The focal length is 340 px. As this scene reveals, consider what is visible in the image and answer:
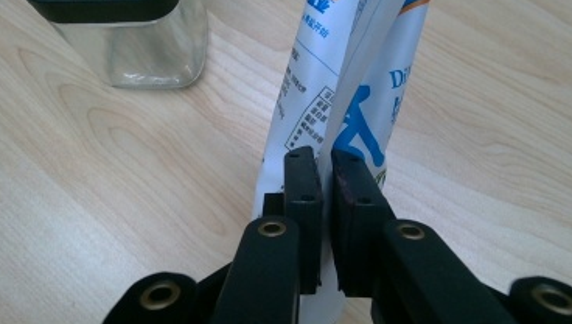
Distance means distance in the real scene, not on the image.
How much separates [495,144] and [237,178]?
0.171m

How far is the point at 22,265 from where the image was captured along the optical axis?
19.5cm

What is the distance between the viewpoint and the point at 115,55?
19.6 cm

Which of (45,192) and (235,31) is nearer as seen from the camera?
(45,192)

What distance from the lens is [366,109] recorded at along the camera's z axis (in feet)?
0.359

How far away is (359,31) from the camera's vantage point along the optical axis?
0.304 feet

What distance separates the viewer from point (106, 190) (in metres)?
0.210

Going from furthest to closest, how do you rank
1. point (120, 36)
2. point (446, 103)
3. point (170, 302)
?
point (446, 103) > point (120, 36) > point (170, 302)

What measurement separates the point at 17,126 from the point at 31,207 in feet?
0.191

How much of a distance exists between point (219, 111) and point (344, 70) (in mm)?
145

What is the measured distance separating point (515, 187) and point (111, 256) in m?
0.251

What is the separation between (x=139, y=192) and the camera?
20.9 cm

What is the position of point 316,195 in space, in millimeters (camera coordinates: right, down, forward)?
(7, 8, 81)

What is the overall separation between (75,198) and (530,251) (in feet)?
0.911

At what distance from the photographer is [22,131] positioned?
0.223 meters

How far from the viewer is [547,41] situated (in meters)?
0.249

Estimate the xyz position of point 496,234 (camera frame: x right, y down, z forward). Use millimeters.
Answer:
(128, 44, 201)

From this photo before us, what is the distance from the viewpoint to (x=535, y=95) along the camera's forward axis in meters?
0.233

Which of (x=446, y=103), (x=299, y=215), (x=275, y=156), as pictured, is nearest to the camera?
(x=299, y=215)

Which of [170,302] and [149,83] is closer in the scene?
[170,302]

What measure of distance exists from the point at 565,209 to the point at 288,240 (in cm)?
22.4

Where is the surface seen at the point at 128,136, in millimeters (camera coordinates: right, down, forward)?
(-103, -17, 222)

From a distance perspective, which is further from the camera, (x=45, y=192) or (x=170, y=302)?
(x=45, y=192)
